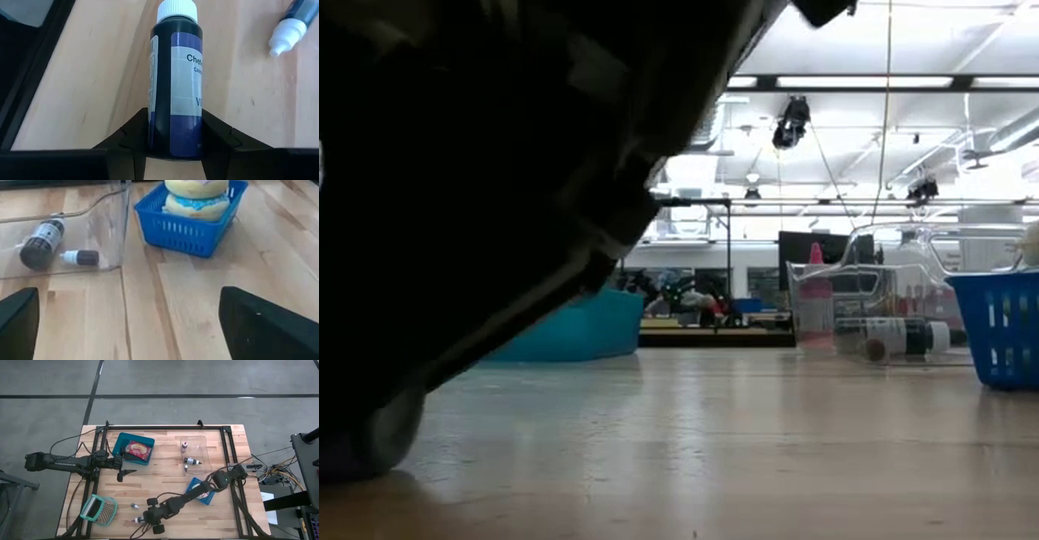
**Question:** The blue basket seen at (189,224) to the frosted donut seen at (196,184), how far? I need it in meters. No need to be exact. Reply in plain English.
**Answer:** The vector from the blue basket seen at (189,224) to the frosted donut seen at (196,184) has a length of 0.05 m.

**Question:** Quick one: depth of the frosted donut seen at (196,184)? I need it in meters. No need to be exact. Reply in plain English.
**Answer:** The depth of the frosted donut seen at (196,184) is 0.45 m.

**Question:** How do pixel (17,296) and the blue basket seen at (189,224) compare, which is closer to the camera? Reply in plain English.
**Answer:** Pixel (17,296) and the blue basket seen at (189,224) differ in depth, and the closer of them is pixel (17,296).

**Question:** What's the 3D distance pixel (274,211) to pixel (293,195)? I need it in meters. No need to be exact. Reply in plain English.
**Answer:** In the real scene, pixel (274,211) and pixel (293,195) are separated by 0.08 m, point to point.

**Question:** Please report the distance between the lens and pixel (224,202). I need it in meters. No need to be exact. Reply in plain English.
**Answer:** From the look of it, pixel (224,202) is 0.47 m from the camera.

